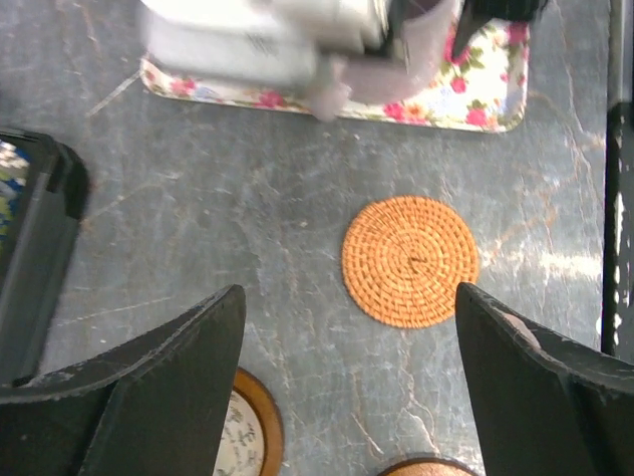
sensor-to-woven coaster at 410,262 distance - 31.0 cm
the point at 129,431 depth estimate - 7.5 cm
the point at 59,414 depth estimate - 5.8 cm
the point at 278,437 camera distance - 29.3 cm
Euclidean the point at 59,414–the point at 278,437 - 26.0 cm
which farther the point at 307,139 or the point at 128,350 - the point at 307,139
